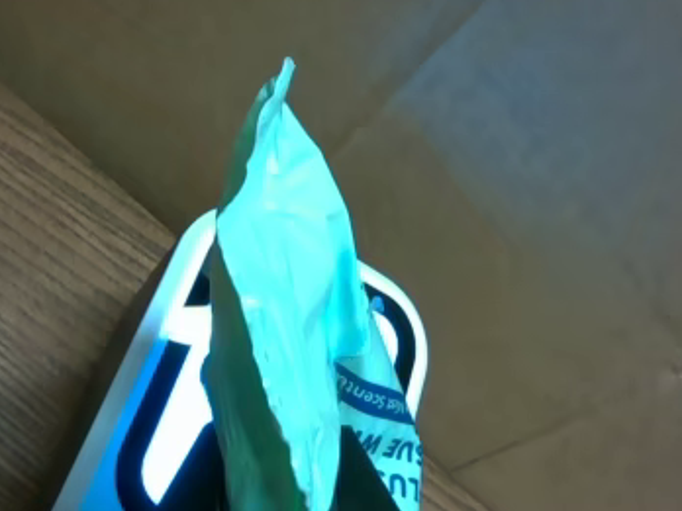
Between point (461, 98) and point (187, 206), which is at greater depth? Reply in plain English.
The farther one is point (187, 206).
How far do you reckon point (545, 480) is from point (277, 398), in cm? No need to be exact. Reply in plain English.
Looks like 26 cm.
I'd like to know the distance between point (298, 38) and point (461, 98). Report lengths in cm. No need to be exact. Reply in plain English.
roughly 6 cm
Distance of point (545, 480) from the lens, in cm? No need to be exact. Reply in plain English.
I'd estimate 29 cm.
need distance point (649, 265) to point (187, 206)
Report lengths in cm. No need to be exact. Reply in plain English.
18 cm
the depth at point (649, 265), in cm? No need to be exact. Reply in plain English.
The depth is 22 cm.
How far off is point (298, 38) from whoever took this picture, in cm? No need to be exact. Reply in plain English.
It's about 22 cm away.
